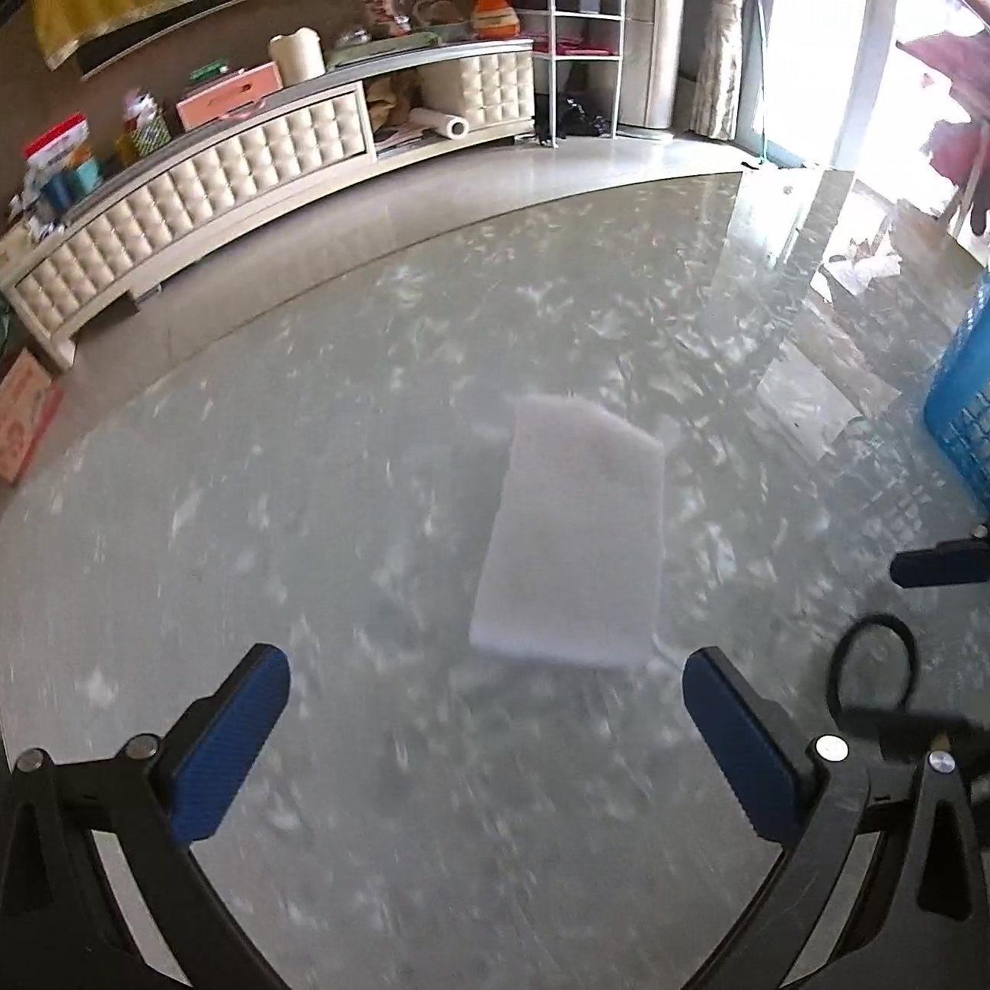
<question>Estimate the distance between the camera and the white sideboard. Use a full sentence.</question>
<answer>The white sideboard has a depth from the camera of 94.0 centimetres.</answer>
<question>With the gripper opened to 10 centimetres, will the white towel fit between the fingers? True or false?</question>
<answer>true</answer>
